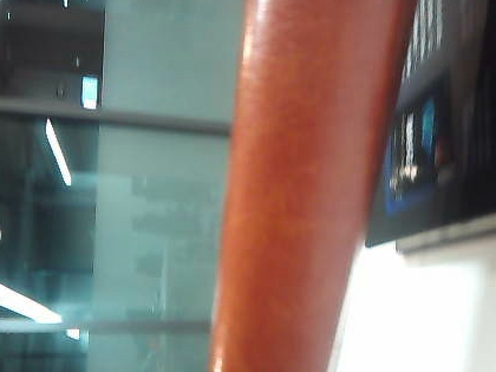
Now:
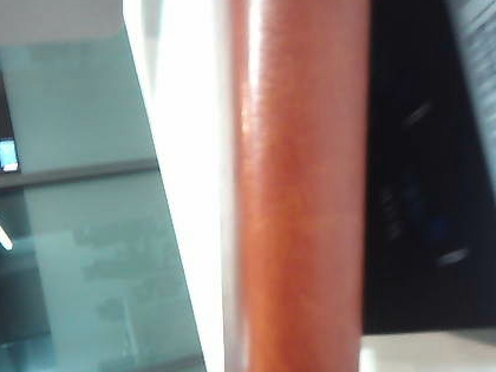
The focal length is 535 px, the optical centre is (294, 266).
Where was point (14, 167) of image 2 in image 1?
[93, 105]
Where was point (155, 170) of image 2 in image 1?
[227, 137]
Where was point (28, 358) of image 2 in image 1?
[62, 290]
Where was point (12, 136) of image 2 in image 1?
[100, 73]
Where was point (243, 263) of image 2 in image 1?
moved
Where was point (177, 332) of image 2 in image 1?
[207, 299]
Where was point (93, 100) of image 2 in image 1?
[181, 59]
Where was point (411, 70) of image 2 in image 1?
out of view
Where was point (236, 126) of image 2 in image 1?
moved
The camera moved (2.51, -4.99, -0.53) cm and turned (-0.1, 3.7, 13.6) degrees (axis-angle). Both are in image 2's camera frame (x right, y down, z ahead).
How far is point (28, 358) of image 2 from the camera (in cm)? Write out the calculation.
Match in image 1: (62, 290)
Lens distortion: small
Corrected for the turn = (62, 290) rotated by (0.1, -3.7, -13.6) degrees = (33, 349)
Parallax in y = 349 - 358 = -9 px, too small to triangulate
Depth by eye ≈ 274.4 cm
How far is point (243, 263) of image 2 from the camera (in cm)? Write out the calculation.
Match in image 1: it moved, so can't triangulate
Depth by eye ≈ 8.8 cm
